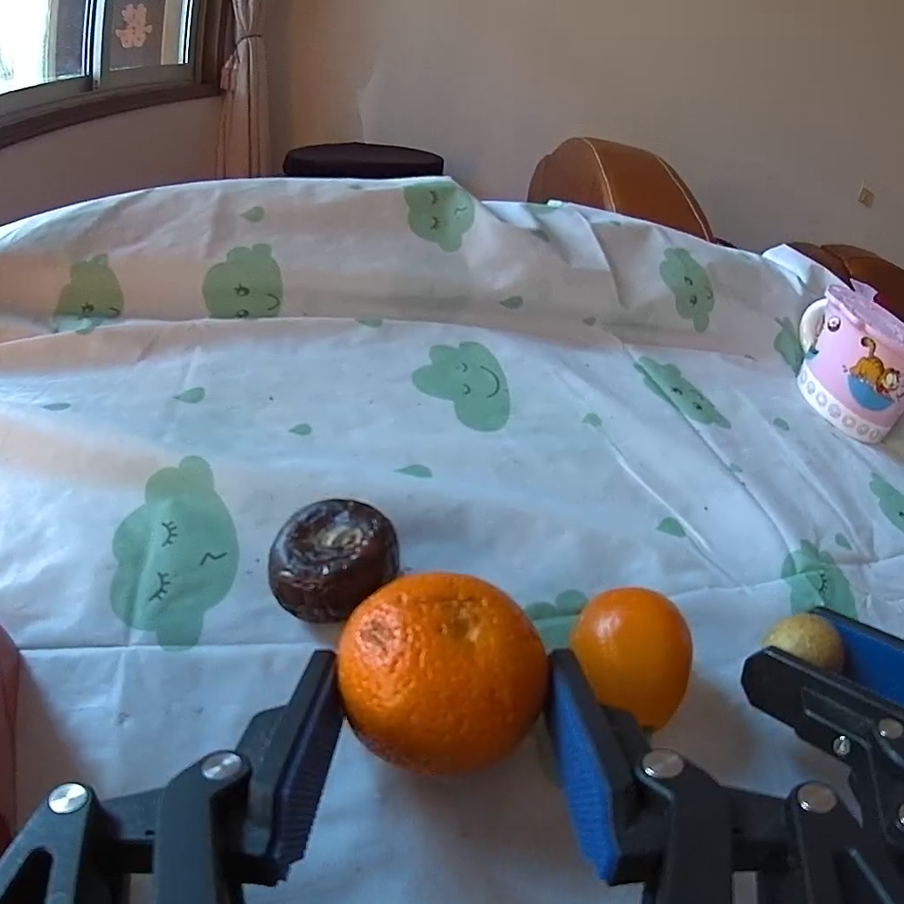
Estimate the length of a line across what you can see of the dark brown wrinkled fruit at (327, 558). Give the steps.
Real size ≈ 3.7 cm
Endpoints: (278, 600), (381, 514)
Size in the image = √((381 - 278)² + (600 - 514)²) = 134 px
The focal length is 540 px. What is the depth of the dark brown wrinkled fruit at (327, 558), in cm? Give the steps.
Distance = focal length · real size / size in the image = 540 · 3.7 / 134 = 14.9 cm
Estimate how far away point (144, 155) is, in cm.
122.4
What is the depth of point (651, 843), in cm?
6.4
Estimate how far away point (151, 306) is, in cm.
24.1
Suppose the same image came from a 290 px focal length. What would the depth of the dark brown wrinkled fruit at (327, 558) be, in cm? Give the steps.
Distance = focal length · real size / size in the image = 290 · 3.7 / 134 = 8.0 cm
